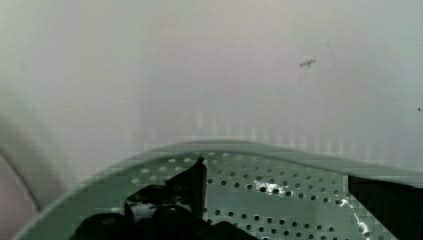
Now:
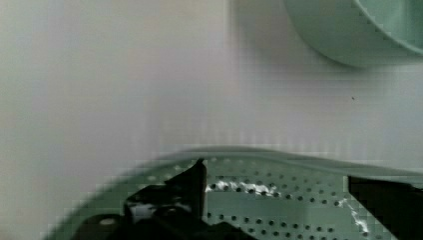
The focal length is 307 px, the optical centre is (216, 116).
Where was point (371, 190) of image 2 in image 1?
on the gripper
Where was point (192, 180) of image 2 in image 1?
on the gripper
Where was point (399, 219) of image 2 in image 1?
on the gripper
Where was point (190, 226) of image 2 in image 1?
on the gripper
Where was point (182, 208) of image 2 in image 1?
on the gripper
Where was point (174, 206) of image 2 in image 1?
on the gripper
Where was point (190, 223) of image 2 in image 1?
on the gripper
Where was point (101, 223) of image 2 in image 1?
on the gripper
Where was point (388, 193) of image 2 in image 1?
on the gripper
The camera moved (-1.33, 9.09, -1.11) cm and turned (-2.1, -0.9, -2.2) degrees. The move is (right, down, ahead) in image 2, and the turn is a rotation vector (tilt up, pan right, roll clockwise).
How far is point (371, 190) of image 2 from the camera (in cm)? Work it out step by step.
In image 1: it moves with the camera, so can't triangulate
Estimated depth: about 14.6 cm
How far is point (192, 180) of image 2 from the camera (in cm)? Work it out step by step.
In image 1: it moves with the camera, so can't triangulate
Estimated depth: about 13.0 cm
